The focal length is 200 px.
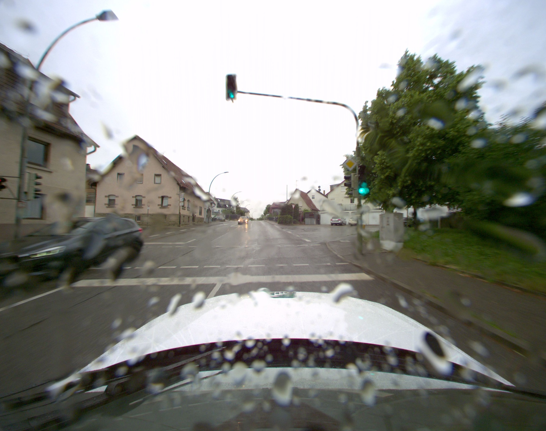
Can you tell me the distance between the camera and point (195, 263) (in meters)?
6.70

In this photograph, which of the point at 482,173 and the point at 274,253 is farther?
the point at 274,253

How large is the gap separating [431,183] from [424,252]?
156 inches

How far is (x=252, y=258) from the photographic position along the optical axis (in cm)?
736

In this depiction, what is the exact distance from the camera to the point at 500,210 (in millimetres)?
6100

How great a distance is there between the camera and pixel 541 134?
6049mm

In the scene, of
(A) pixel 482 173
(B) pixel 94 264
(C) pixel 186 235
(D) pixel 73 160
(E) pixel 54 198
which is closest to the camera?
(A) pixel 482 173

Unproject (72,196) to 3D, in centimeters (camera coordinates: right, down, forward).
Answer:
(-1110, -98, 1112)

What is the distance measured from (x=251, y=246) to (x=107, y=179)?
26.0 m

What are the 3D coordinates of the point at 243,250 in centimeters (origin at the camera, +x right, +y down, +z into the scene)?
(-145, 159, 896)

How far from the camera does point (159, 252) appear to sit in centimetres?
873

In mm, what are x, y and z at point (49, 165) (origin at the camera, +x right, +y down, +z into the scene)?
(-13196, -2827, 11868)

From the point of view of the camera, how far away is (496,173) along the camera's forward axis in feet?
18.5

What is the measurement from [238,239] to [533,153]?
12.6m

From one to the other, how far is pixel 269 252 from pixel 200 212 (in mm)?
32335

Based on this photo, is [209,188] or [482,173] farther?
[209,188]

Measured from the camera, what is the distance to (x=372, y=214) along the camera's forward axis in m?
35.0

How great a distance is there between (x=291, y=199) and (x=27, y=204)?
5663cm

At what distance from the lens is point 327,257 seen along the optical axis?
7.37 metres

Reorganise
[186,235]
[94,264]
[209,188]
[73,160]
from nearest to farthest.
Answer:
[94,264]
[73,160]
[186,235]
[209,188]

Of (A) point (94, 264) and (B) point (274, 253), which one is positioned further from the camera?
(B) point (274, 253)

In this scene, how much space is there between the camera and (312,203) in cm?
6681

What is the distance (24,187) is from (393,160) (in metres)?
15.9
